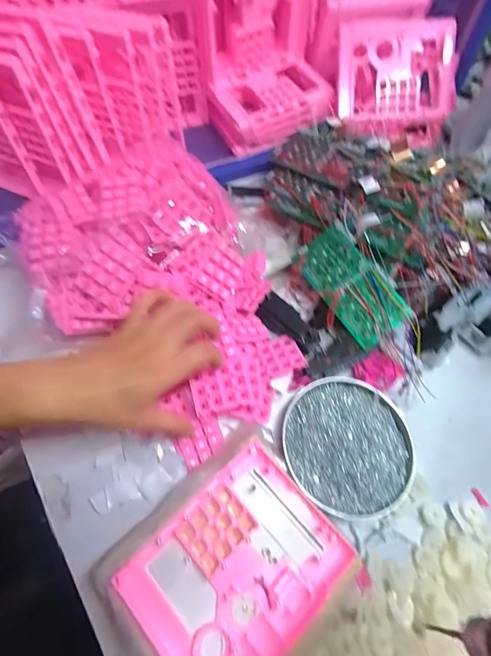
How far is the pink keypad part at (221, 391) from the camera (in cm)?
35.9
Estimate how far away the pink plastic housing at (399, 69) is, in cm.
50.6
